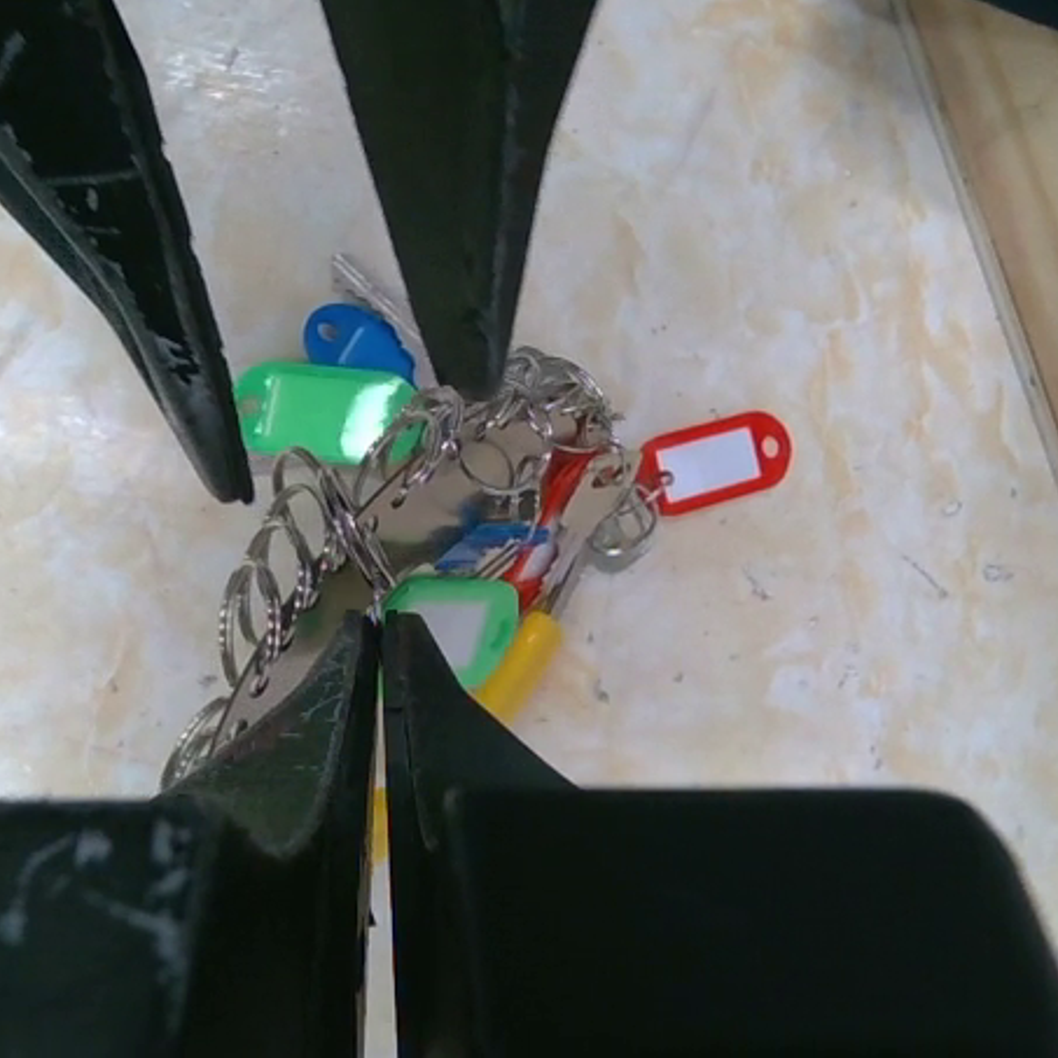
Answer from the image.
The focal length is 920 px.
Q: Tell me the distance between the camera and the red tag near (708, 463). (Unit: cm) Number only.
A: 24.8
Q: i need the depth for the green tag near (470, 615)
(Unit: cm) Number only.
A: 17.4
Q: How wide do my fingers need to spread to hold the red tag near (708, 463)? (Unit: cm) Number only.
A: 2.1
